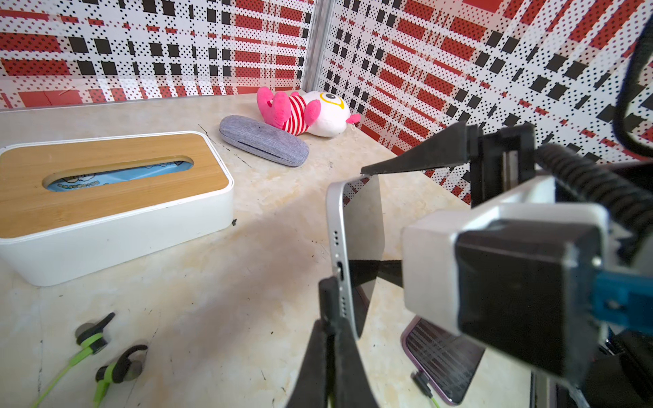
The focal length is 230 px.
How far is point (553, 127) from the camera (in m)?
0.431
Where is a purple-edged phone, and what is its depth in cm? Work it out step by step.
Pixel: (445, 354)
Edges: (401, 343), (472, 377)
Apparent size = sqrt((472 - 401)**2 + (377 - 343)**2) = 79 px
Actual size ~ 8.2 cm
Depth = focal length * actual size / apparent size = 230 * 8.2 / 79 = 23.9 cm
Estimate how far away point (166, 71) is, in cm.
47.7
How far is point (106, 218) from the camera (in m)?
0.194
